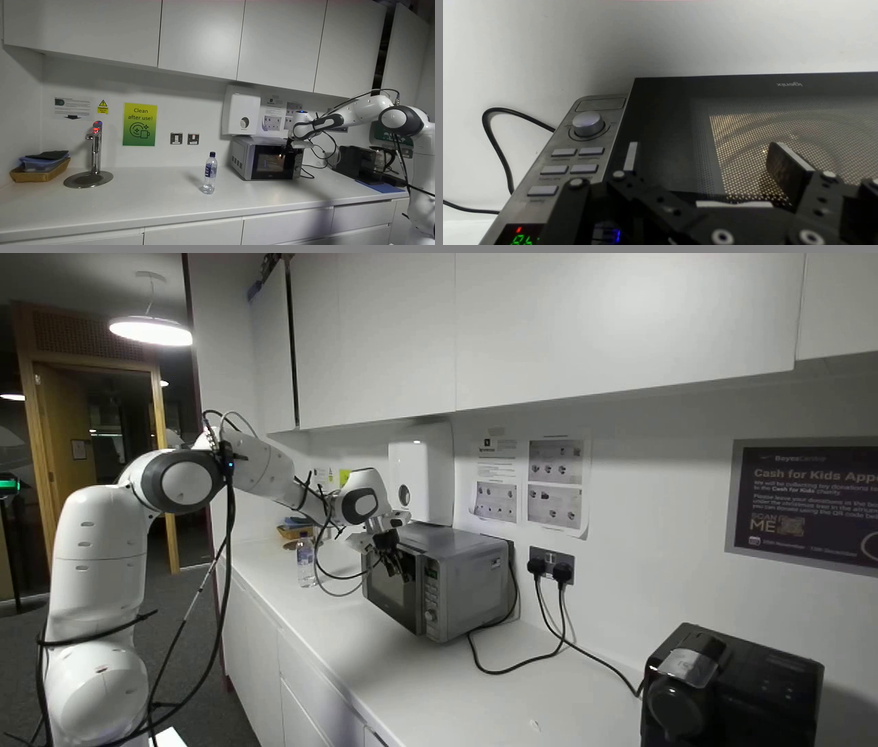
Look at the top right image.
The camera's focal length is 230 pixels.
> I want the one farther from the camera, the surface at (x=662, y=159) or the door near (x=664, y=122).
The door near (x=664, y=122)
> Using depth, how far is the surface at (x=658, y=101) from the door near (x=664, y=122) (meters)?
0.04m
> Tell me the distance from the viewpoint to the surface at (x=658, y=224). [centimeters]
8cm
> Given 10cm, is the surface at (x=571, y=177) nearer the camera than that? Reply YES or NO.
NO
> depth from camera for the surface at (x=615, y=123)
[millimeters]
250mm
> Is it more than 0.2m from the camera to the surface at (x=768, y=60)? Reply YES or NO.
YES
